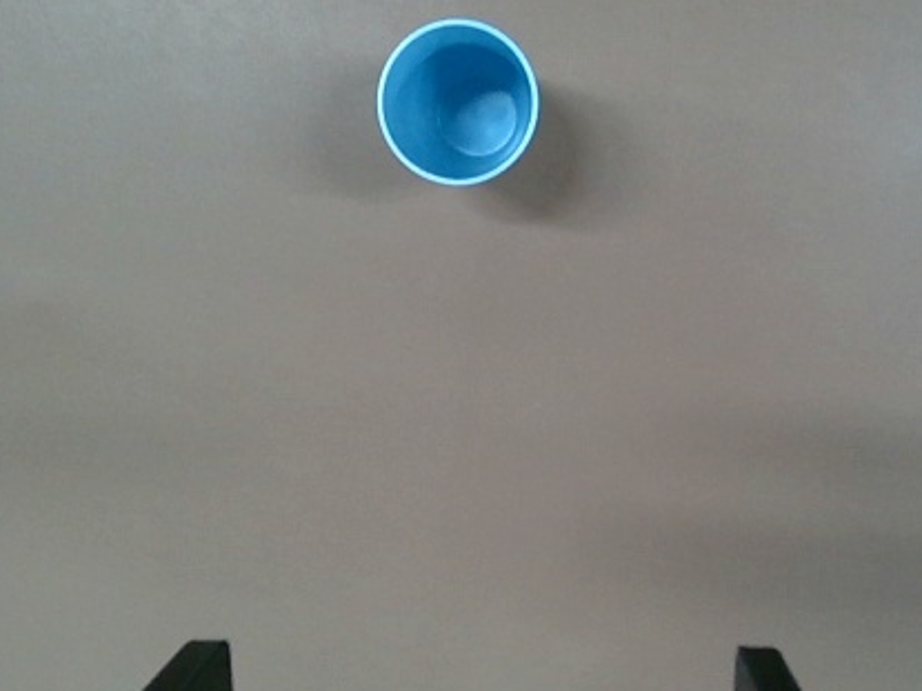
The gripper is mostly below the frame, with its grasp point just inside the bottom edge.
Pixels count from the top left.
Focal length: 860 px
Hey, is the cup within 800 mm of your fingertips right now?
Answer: yep
